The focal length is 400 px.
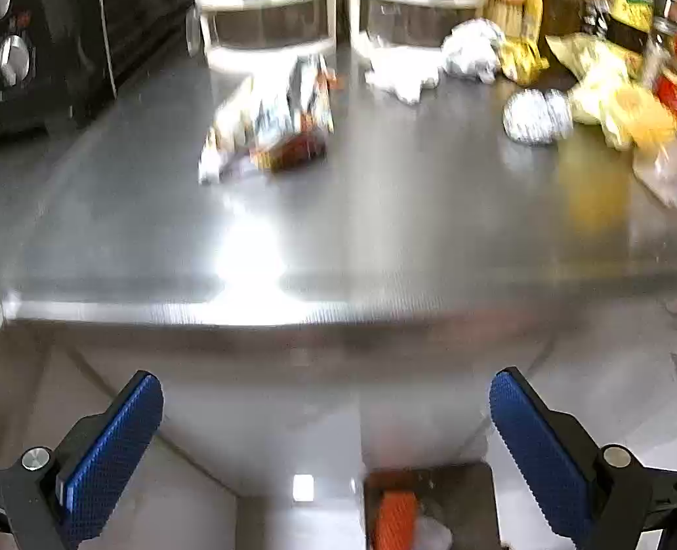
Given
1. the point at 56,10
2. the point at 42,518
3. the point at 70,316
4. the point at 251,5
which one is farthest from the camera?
the point at 251,5

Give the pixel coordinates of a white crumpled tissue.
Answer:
(403, 73)

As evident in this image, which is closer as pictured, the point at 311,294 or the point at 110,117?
the point at 311,294

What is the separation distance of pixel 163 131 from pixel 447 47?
256 millimetres

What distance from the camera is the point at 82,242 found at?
0.20 metres

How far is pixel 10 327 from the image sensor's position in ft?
0.54

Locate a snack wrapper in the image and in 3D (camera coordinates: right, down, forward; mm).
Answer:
(271,124), at (-36, -82, 205)

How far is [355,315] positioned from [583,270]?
0.399 ft

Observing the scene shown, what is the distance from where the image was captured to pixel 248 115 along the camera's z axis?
0.669ft

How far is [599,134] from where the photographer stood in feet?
0.94

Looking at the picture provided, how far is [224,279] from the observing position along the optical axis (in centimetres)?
17.9

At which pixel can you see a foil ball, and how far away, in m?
[534,117], 0.244 m

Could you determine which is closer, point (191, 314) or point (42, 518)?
point (42, 518)

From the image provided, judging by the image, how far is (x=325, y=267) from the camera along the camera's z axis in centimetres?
18.4

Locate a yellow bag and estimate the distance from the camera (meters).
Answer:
(622, 108), 0.218 meters

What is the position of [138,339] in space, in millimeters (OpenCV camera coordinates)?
(-98, 32, 179)

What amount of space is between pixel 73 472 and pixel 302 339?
12.4 cm

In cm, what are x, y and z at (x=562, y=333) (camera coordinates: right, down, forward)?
(11.8, 3.1, 18.6)

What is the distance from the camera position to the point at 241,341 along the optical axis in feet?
0.59

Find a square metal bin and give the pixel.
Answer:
(431, 534)

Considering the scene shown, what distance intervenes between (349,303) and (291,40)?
0.31 m

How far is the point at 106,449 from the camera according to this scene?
2.91 inches

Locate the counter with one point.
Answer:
(362,230)
